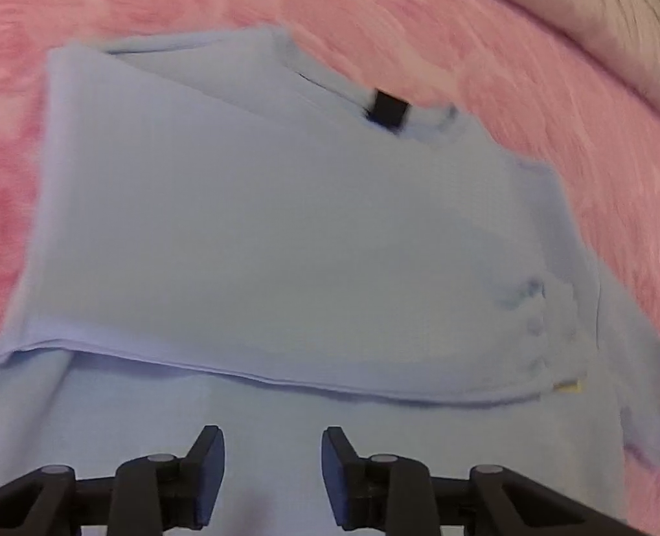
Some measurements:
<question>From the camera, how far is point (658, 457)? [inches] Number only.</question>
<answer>14.7</answer>
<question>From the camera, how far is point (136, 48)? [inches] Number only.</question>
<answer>11.6</answer>
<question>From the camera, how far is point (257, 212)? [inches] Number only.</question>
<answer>10.4</answer>
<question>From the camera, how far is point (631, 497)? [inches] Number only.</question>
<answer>13.5</answer>
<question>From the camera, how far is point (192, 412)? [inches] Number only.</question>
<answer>8.2</answer>
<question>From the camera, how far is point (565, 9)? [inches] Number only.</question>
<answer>26.0</answer>
